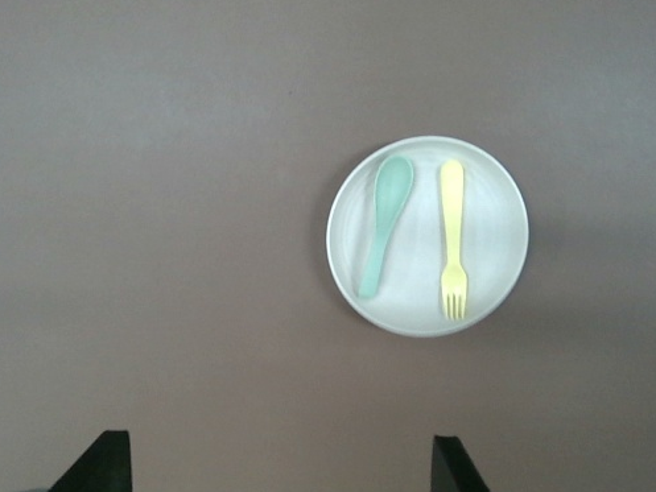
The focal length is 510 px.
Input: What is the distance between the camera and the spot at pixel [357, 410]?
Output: 22 inches
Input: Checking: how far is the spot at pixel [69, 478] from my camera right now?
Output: 5 inches
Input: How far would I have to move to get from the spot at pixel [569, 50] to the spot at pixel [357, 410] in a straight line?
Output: 17 inches
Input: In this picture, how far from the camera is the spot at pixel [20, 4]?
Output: 19 inches
